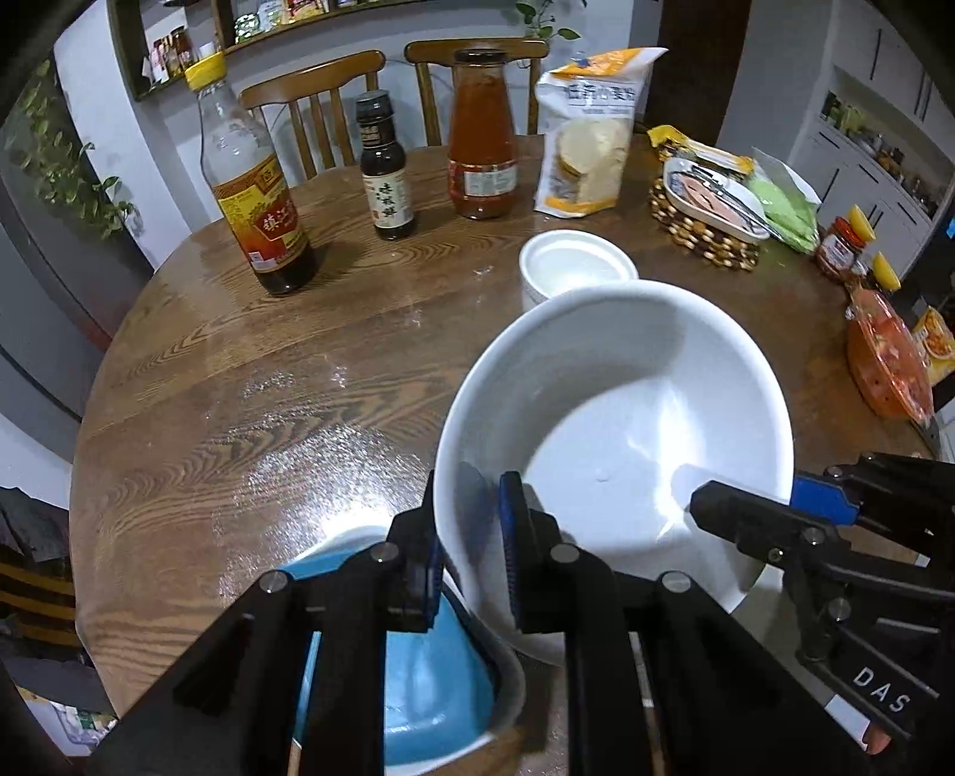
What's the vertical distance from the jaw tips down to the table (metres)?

I'd estimate 0.092 m.

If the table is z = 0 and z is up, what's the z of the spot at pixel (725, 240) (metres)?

It's 0.026 m up.

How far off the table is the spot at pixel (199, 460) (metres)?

Its height is 0.000 m.

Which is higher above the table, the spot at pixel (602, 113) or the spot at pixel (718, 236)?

It's the spot at pixel (602, 113).

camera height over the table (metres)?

It's 0.222 m up.

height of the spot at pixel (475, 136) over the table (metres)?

It's 0.099 m up.

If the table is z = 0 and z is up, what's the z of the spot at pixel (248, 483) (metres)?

It's 0.000 m up.

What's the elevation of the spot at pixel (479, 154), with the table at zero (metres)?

It's 0.081 m up.

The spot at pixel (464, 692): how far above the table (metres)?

It's 0.020 m up.

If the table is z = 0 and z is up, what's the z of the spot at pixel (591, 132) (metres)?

It's 0.103 m up.

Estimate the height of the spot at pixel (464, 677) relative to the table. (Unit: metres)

It's 0.022 m up.

